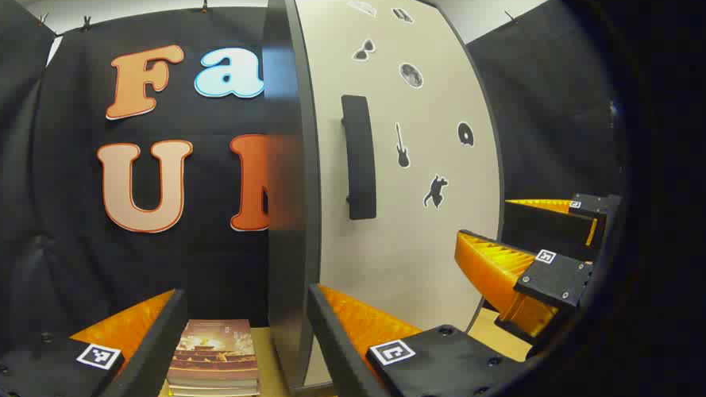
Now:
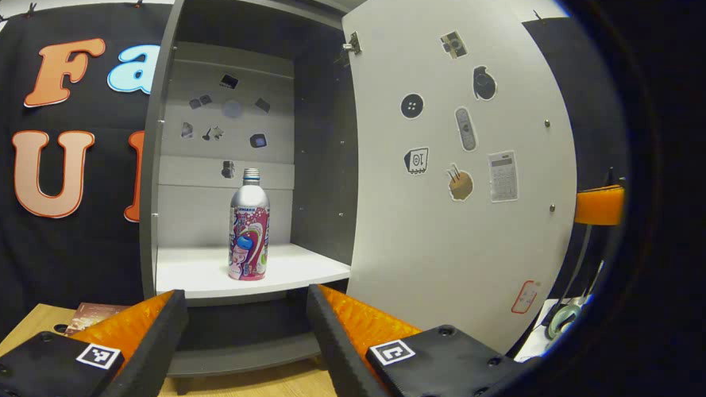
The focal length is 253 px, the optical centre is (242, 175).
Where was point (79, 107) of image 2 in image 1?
[168, 116]
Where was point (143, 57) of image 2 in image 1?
[227, 60]
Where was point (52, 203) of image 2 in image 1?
[148, 217]
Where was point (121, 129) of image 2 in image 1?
[220, 135]
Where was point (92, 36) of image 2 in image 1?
[166, 44]
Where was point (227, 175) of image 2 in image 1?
hidden
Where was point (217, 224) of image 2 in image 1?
hidden
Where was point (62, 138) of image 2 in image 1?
[155, 149]
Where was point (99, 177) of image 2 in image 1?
[201, 187]
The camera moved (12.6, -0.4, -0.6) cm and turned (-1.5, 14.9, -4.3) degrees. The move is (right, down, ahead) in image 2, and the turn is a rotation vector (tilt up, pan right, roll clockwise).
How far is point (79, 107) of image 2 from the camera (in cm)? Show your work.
In image 1: (168, 116)
Lens distortion: too large to triangulate
Depth ≈ 65.2 cm
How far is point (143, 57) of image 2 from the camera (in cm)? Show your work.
In image 1: (227, 60)
Lens distortion: too large to triangulate
Depth ≈ 72.3 cm
